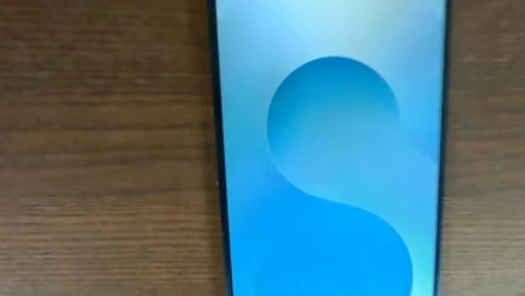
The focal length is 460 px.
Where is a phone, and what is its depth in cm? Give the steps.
Position in the image: (331, 33)
Edge pixels: (221, 194), (440, 194)
Apparent size = 440 - 221 = 219 px
Real size ~ 7.5 cm
Distance from the camera = focal length * real size / apparent size = 460 * 7.5 / 219 = 15.8 cm
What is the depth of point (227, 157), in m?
0.147
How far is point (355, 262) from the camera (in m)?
0.161
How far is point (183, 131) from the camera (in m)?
0.151
